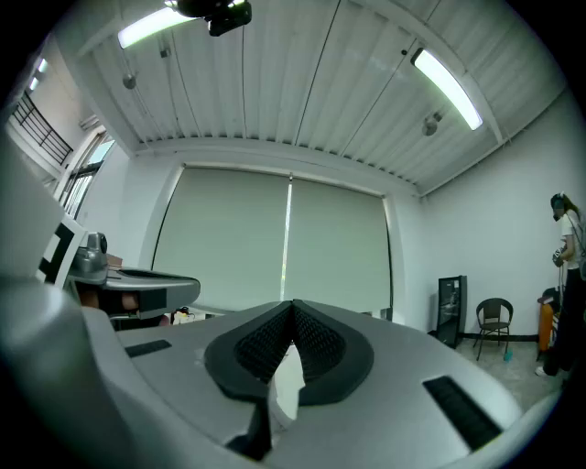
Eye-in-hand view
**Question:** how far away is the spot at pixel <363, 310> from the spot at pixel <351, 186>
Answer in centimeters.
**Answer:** About 194.0 cm.

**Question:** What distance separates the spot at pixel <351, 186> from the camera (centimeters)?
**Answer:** 215.5 cm from the camera.

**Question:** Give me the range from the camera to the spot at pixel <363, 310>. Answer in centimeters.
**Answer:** The camera is 164.3 cm from the spot at pixel <363, 310>.

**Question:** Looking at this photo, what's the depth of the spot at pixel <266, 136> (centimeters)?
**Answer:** Estimated at 174.3 cm.

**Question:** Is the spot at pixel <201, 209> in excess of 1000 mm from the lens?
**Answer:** yes

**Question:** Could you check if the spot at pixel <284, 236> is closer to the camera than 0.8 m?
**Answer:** no

